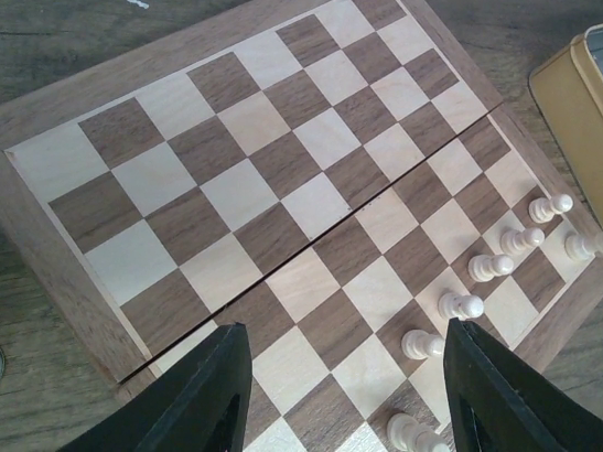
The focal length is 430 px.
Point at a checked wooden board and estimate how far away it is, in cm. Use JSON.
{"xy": [295, 168], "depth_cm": 24.3}
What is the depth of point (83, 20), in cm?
25.7
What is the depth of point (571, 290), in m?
0.277
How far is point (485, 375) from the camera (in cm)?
6.9
